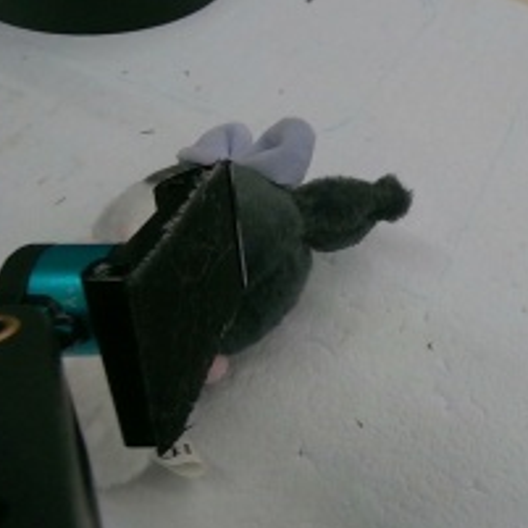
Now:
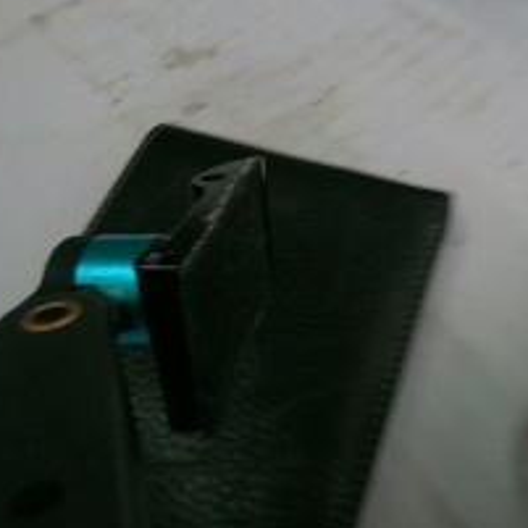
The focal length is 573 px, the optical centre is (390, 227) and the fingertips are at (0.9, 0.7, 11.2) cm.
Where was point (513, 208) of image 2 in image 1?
[36, 216]
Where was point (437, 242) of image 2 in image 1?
out of view
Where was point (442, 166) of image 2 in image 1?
out of view
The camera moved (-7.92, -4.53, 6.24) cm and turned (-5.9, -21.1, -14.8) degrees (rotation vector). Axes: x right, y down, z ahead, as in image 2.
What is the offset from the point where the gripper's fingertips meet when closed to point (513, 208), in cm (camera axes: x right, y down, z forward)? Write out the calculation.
Same point in image 1: (36, 216)
Lens distortion: small
With the camera's turn undone = (36, 216) rotated by (5.9, 21.1, 14.8) degrees = (297, 108)
Parallax in x = 297 − 513 = -216 px
Pixels from centre = 297 − 390 = -93 px
Depth = (focal length × move right − pixels from centre × move ahead) ÷ parallax = (573 × (-7.92) − (-93) × 6.24) ÷ (-216) = (-4538.16 − (-580.32)) ÷ (-216) = -3957.84 ÷ (-216) = 18.3 cm
Right of the camera = (x − centre x) × depth ÷ focal length = (513 − 390) × 18.3 ÷ 573 = 3.9 cm
Down from the camera = (y − centre y) × depth ÷ focal length = (208 − 227) × 18.3 ÷ 573 = -0.6 cm
Offset = (right, down, depth) − fingertips = (3.9, -0.6, 18.3) − (0.9, 0.7, 11.2) = (3.0, -1.3, 7.1) cm
If I closed now, would that point be between the fingertips? no
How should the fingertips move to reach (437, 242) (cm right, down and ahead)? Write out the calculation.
Same point in image 1: out of view, so can't triangulate
Depth by eye ≈ 16.3 cm
Right of the camera = (x − centre x) × depth ÷ focal length = (437 − 390) × 16.3 ÷ 573 = 1.3 cm
Down from the camera = (y − centre y) × depth ÷ focal length = (242 − 227) × 16.3 ÷ 573 = 0.4 cm
Offset = (right, down, depth) − fingertips = (1.3, 0.4, 16.3) − (0.9, 0.7, 11.2) = (0.4, -0.3, 5.1) cm
If I closed now, would that point be between the fingertips? no
